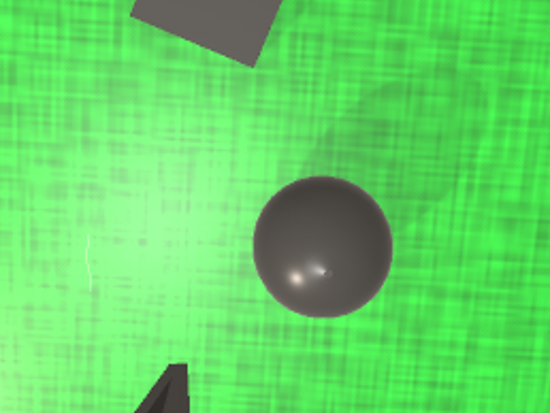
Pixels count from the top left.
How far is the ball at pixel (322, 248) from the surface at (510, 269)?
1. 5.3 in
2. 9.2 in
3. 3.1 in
3. 3.1 in
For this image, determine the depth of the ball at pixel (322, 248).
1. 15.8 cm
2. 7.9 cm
1. 15.8 cm
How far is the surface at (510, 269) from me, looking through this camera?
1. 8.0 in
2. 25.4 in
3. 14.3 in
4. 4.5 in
1. 8.0 in
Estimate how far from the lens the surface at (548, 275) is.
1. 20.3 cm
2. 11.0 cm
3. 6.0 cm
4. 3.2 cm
1. 20.3 cm
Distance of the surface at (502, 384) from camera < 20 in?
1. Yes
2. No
1. Yes
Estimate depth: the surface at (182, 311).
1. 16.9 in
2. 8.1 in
2. 8.1 in
